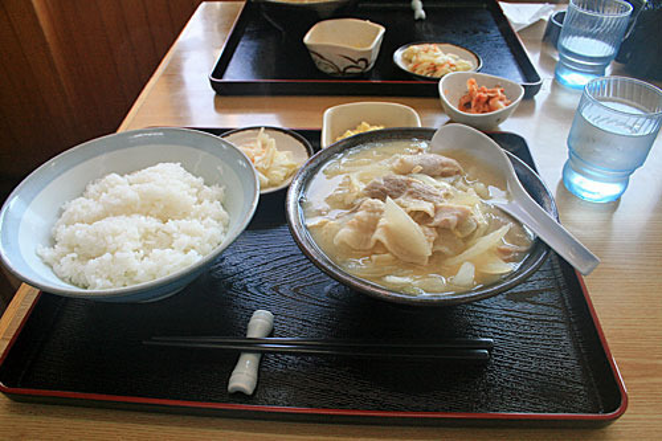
> What would the black chopsticks measure tip to tip? Roughly is fine. Spell it out.
Twenty-two centimetres.
> How far does the small white dish at (367, 115) extend at its longest? Roughly is fine. Spell it out.
Nine centimetres.
> Can you see whether the white rice bowl at (137, 228) or the small white dish at (367, 115) is farther from the camera?
The small white dish.
